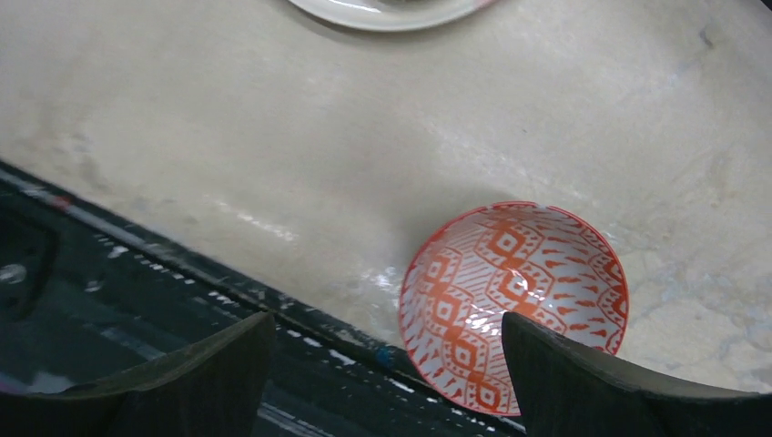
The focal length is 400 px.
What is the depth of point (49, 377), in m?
0.28
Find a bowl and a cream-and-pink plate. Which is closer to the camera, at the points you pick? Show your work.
Bowl: at (515, 259), depth ~ 24.6 cm
Cream-and-pink plate: at (376, 20), depth ~ 22.3 cm
Compare the depths: 22.3 < 24.6
Answer: cream-and-pink plate
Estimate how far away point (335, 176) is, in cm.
25.1
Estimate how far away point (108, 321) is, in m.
0.27
